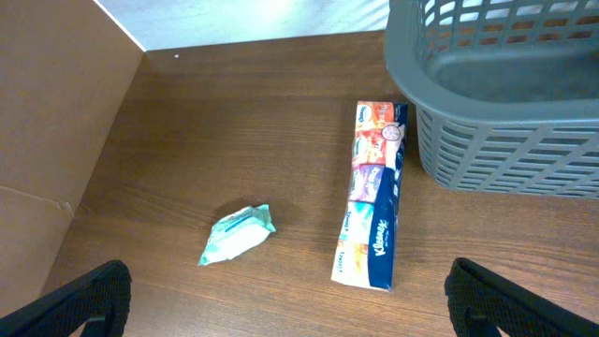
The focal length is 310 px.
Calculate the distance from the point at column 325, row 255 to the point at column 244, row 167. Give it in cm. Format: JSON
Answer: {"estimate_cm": 21.4}
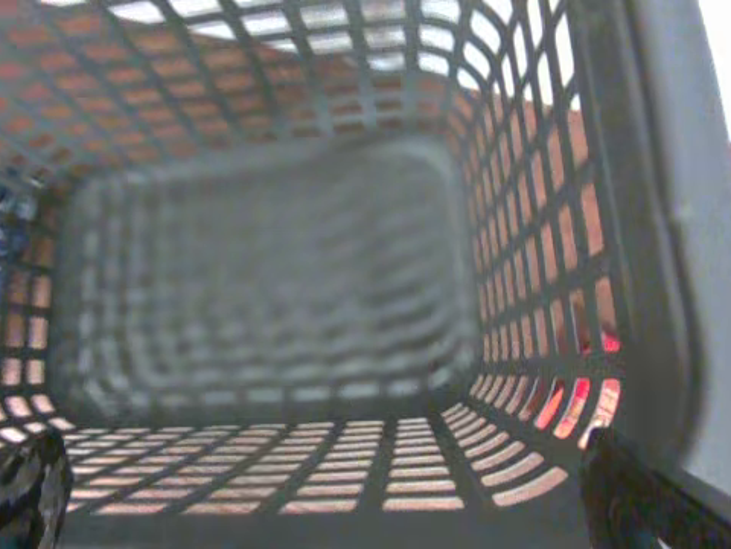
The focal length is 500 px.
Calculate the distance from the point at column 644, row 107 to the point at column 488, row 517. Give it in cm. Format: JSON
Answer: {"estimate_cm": 13.2}
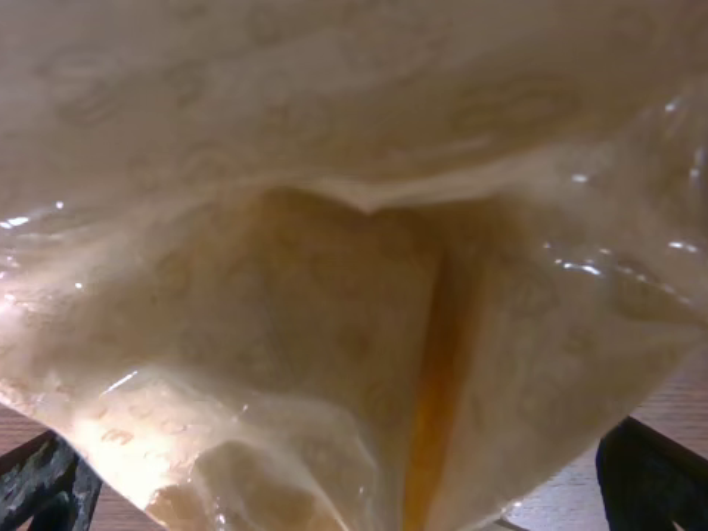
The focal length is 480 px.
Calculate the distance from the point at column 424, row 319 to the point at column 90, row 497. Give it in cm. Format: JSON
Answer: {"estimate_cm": 6.6}
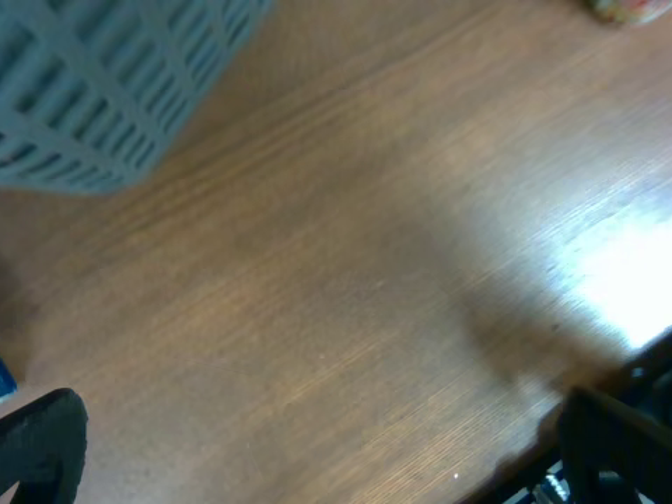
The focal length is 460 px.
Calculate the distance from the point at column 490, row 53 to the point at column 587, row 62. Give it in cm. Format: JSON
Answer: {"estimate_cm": 8.5}
